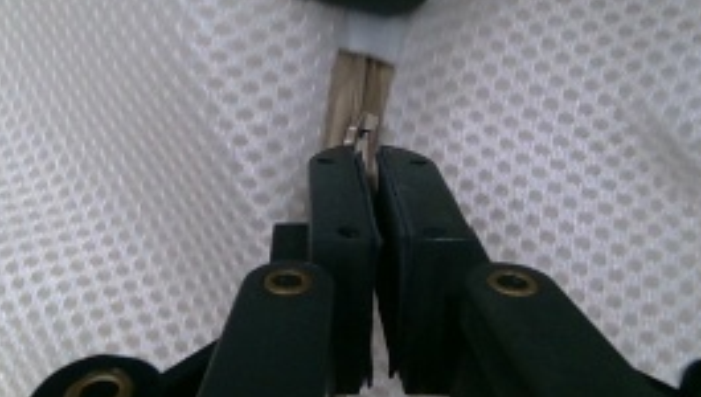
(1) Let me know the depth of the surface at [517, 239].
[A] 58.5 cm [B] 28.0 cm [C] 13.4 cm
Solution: C
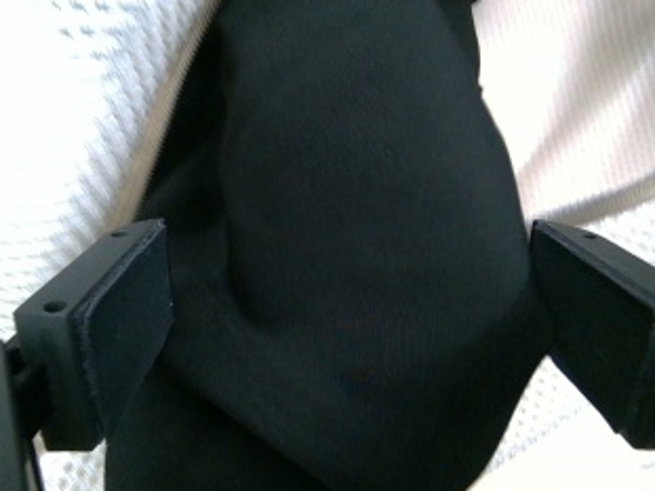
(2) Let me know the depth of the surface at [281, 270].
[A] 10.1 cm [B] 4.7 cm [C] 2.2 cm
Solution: A
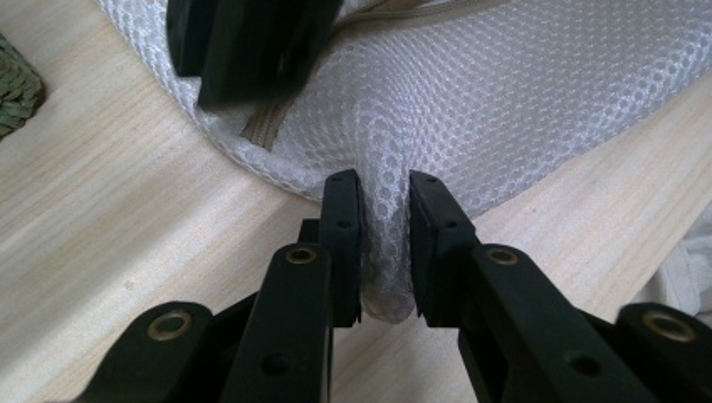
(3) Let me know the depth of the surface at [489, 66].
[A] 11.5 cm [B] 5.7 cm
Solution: A
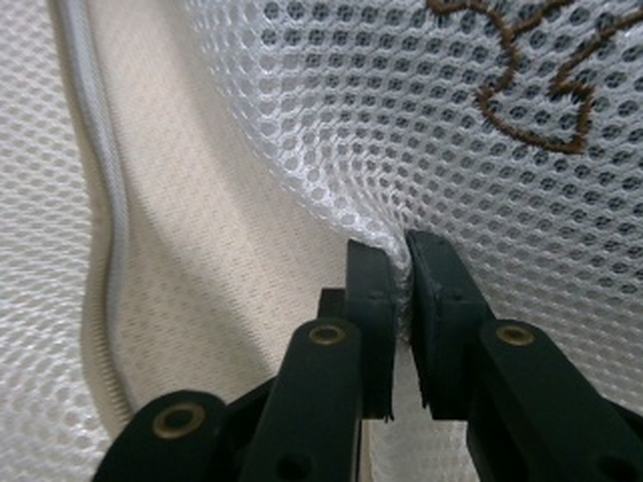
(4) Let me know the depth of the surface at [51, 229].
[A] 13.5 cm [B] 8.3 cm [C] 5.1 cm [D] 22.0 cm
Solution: A
